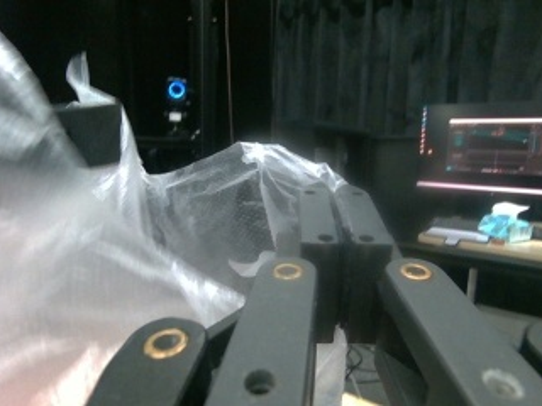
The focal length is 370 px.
The spot at pixel (449, 132) vs the spot at pixel (320, 249): is the first one nearer the camera?
a) No
b) Yes
a)
Of the spot at pixel (302, 283) and the spot at pixel (466, 254), which one is farther from the camera?
a) the spot at pixel (302, 283)
b) the spot at pixel (466, 254)
b)
Which has the larger depth value, the spot at pixel (403, 290) or the spot at pixel (243, 87)?
a) the spot at pixel (243, 87)
b) the spot at pixel (403, 290)
a)
I want to know how far the spot at pixel (170, 97) is from the camera.
a) 1443 mm
b) 821 mm
a)
